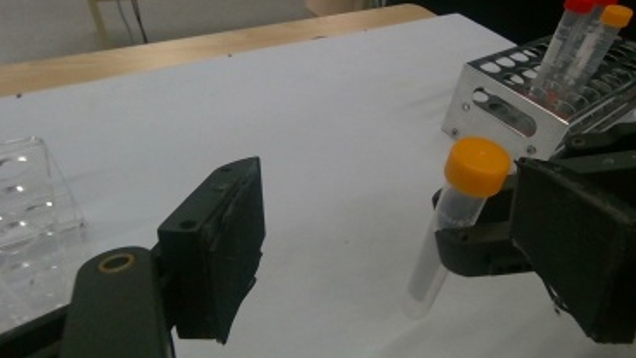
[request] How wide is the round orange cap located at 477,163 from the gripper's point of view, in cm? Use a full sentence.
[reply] Measured across, the round orange cap located at 477,163 comes to 2.0 cm.
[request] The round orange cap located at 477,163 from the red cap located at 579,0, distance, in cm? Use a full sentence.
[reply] The red cap located at 579,0 lies at a distance from the round orange cap located at 477,163 of about 26.7 cm.
